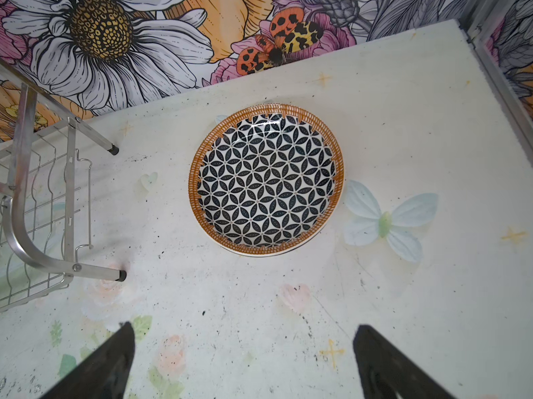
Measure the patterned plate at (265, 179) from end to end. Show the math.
Actual size ~ 19.9 cm
Endpoints: (210, 236), (323, 123)
Apparent size = sqrt((323 - 210)**2 + (236 - 123)**2) = 160 px
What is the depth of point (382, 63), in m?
0.352
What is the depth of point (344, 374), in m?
0.244
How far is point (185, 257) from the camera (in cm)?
33.3
